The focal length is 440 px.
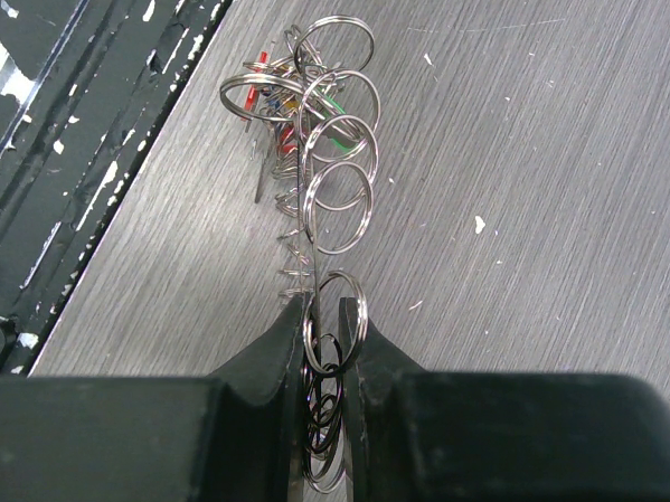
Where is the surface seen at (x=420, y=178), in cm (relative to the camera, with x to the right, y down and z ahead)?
(5.2, -4.4, 26.8)

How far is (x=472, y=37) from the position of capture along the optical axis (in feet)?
0.902

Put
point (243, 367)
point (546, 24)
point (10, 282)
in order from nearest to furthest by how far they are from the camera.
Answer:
1. point (243, 367)
2. point (10, 282)
3. point (546, 24)

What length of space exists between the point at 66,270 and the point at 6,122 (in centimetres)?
8.1

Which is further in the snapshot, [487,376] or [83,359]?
[83,359]

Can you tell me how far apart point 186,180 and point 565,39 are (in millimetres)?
258

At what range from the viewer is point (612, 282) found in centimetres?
29.5

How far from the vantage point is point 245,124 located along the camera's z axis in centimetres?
24.8

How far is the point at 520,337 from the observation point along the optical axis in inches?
11.07

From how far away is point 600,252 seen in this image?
0.961 feet

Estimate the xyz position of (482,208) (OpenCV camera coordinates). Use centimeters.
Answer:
(9.3, -2.7, 27.6)

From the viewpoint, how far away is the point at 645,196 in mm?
300

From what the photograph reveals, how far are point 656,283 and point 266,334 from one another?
0.308 m

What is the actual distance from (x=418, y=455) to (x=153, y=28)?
0.266 meters

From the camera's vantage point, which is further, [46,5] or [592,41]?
[592,41]

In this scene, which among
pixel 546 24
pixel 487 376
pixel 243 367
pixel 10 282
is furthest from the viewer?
pixel 546 24

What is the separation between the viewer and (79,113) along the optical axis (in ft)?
0.755

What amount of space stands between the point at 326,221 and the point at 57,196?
0.472ft

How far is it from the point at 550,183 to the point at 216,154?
0.692 feet

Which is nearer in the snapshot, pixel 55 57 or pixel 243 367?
pixel 243 367

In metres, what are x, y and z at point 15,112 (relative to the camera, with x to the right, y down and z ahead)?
(-0.164, -0.071, 0.222)

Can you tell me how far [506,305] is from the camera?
0.279 metres

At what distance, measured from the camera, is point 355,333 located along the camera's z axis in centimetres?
10.6
